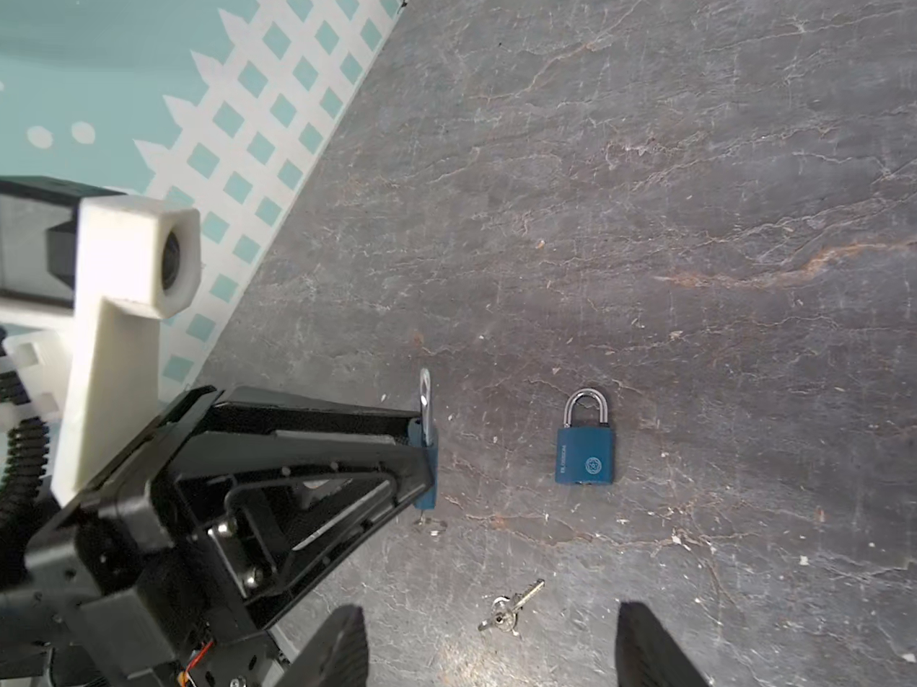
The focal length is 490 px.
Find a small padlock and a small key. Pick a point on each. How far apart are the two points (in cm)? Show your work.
Small padlock: pixel (583, 443), depth ≈ 32.5 cm
Small key: pixel (506, 605), depth ≈ 32.6 cm
Difference in the image plane ≈ 11.5 cm
Depth difference = 32.6 - 32.5 = 0.1 cm
Distance = √(difference in the image plane² + depth difference²) = √(11.5² + 0.1²) = 11.5 cm
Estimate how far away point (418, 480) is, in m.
0.17
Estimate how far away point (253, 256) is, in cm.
70.0
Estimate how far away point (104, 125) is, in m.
0.54
